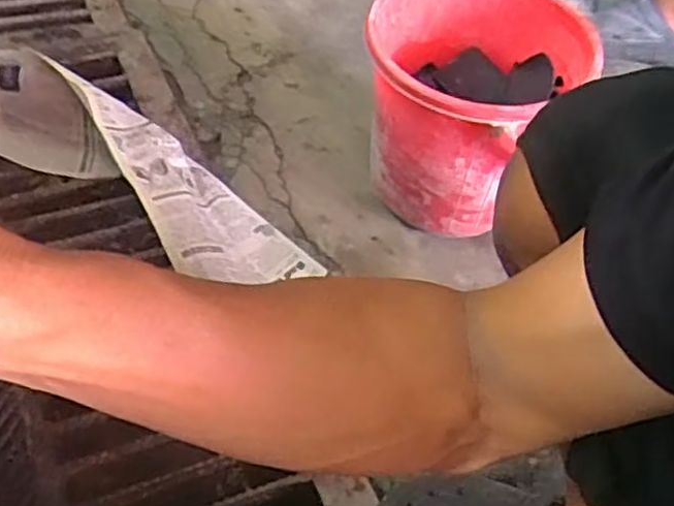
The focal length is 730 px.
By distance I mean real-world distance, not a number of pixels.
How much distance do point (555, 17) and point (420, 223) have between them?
0.278 metres

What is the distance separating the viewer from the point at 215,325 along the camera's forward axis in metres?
0.268

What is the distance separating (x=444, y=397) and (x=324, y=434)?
0.058 metres

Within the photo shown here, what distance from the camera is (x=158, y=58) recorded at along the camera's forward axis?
3.661 feet

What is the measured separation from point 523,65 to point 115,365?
0.717m

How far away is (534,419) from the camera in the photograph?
0.329 metres

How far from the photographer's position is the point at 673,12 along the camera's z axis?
1124 millimetres

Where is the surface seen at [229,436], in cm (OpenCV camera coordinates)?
(-4.2, 7.2, 28.7)

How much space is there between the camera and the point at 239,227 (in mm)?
898

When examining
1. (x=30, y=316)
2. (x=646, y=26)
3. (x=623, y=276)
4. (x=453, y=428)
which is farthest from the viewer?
(x=646, y=26)

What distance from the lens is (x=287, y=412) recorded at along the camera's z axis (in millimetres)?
288

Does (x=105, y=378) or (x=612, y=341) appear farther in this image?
(x=612, y=341)

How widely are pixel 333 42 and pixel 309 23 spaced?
51mm

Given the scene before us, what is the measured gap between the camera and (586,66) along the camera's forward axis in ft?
2.584

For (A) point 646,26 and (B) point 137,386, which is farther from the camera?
(A) point 646,26

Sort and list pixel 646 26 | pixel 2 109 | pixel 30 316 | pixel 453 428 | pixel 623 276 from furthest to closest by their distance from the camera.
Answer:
1. pixel 646 26
2. pixel 2 109
3. pixel 453 428
4. pixel 623 276
5. pixel 30 316

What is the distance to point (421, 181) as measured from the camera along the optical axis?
0.814 meters

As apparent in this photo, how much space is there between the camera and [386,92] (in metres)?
0.748

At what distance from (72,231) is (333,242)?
31.5 centimetres

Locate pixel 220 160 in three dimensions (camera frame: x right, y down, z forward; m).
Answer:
(-0.153, -0.121, 0.970)

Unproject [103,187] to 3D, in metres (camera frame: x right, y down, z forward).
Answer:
(-0.292, -0.082, 0.928)

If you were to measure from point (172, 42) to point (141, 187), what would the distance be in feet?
1.259

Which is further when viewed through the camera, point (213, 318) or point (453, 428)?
point (453, 428)
